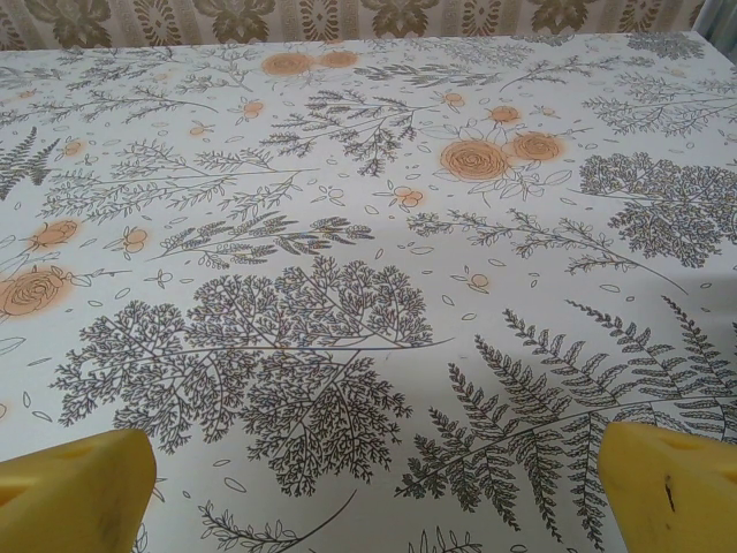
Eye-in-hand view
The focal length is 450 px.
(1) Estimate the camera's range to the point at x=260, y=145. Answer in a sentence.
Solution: Along the camera's viewing axis, the point at x=260, y=145 is 0.28 meters out.
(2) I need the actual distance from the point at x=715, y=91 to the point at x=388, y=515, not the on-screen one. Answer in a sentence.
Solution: Taking depth into account, the point at x=715, y=91 and the point at x=388, y=515 are 0.35 meters apart.
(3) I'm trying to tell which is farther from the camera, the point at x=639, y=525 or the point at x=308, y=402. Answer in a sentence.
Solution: Of the point at x=639, y=525 and the point at x=308, y=402, the camera is farther from the point at x=308, y=402.
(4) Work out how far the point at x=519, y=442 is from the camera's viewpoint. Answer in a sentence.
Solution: The camera's distance to the point at x=519, y=442 comes out to 0.16 meters.
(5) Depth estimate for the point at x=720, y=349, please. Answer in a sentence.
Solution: The range from the camera to the point at x=720, y=349 is 0.18 meters.
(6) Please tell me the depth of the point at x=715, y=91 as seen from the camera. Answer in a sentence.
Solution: The z-distance from the camera to the point at x=715, y=91 is 0.31 meters.
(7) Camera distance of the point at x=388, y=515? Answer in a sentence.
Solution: Seen from the camera, the point at x=388, y=515 lies at a depth of 0.15 meters.
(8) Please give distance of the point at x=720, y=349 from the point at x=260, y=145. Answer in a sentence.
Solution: The actual distance between the point at x=720, y=349 and the point at x=260, y=145 is close to 0.26 meters.
